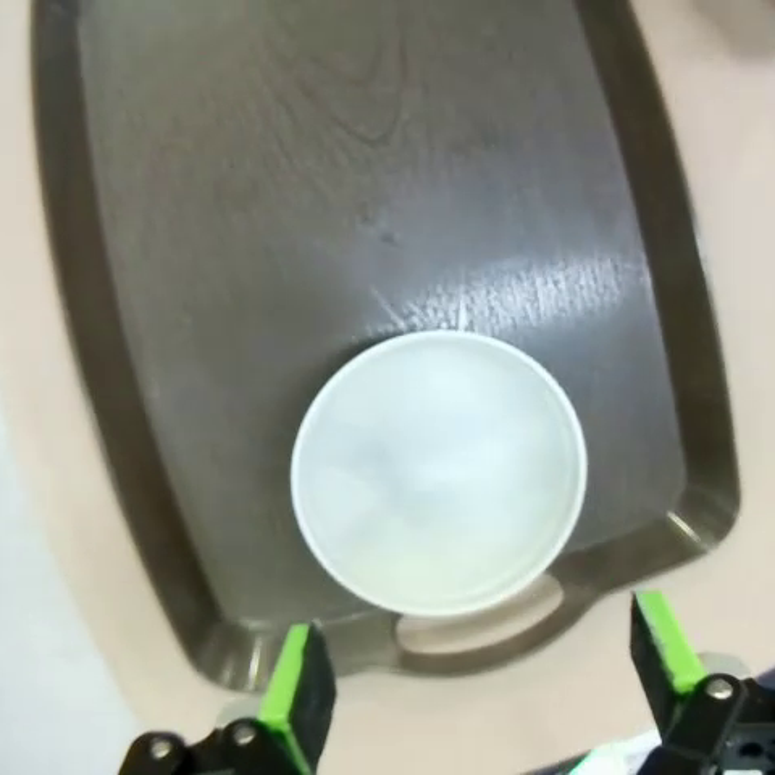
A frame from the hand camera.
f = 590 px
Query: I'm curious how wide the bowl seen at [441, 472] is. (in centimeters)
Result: 11.3 cm, roughly.
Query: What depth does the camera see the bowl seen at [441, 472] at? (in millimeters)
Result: It's roughly 263 mm from the lens.
